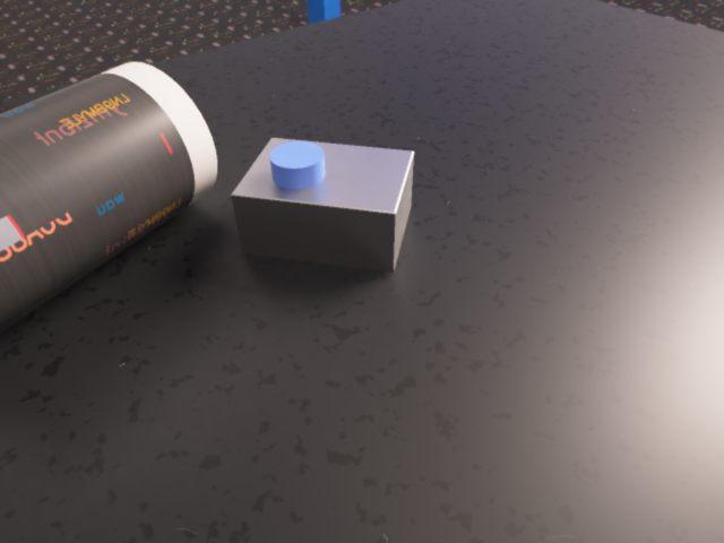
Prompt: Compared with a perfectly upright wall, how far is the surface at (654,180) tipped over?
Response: Approx. 90 deg.

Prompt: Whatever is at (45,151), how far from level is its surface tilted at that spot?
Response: Approx. 35 deg.

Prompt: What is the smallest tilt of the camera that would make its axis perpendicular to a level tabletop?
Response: Approx. 49 deg.

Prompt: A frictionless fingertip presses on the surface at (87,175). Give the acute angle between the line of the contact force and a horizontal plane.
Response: Approx. 29 deg.

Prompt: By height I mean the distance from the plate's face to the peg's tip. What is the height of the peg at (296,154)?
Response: Approx. 1.0 cm.

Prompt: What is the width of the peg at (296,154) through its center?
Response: Approx. 2.4 cm.

